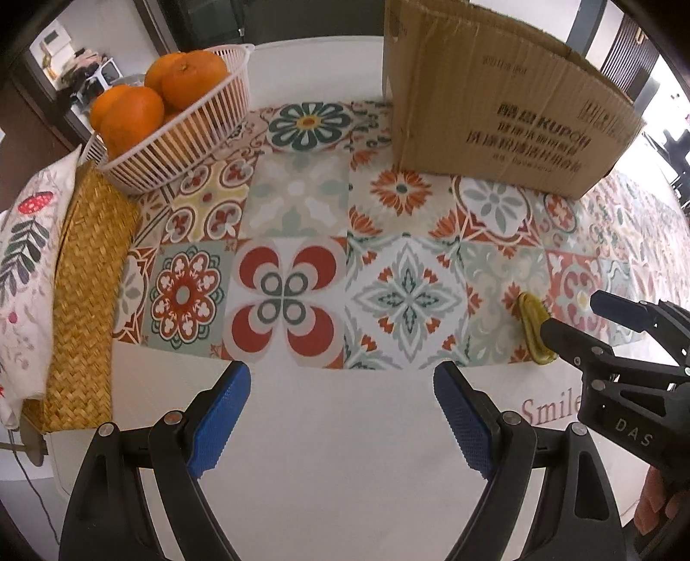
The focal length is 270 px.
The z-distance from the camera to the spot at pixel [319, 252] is 7.9 in.
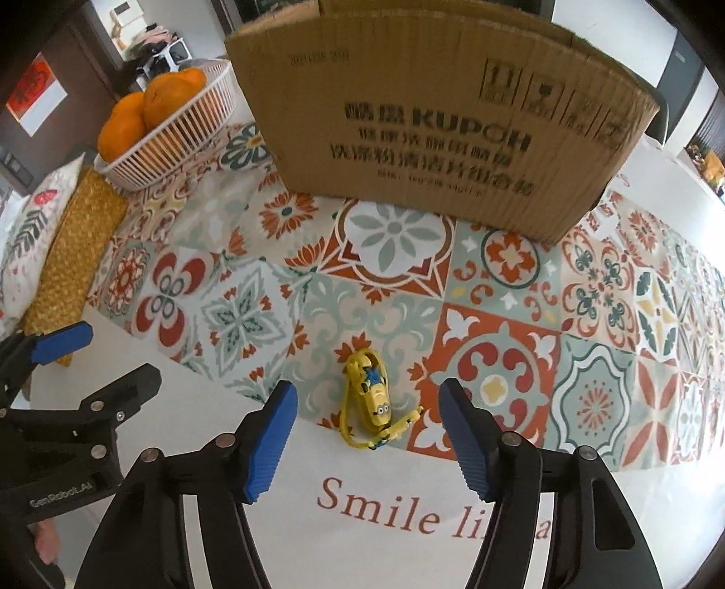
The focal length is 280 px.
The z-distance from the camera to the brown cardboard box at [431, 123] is 4.8 in.
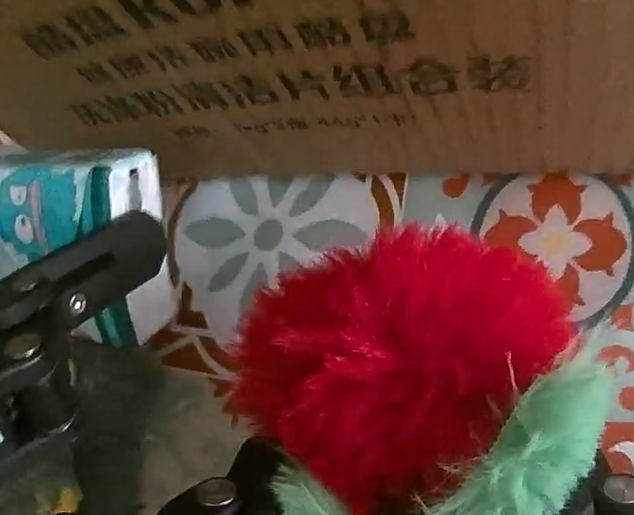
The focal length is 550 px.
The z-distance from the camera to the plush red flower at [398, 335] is 3.5 in.
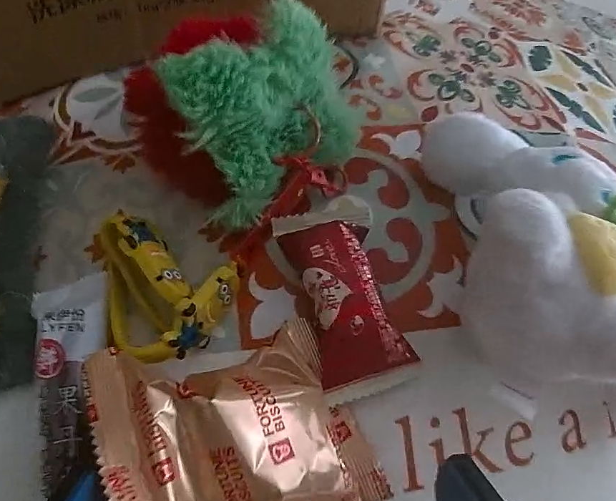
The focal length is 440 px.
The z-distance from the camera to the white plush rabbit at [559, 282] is 3.9 in.
